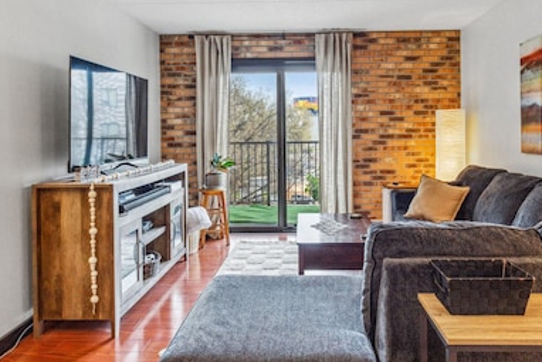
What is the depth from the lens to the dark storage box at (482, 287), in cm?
128.1
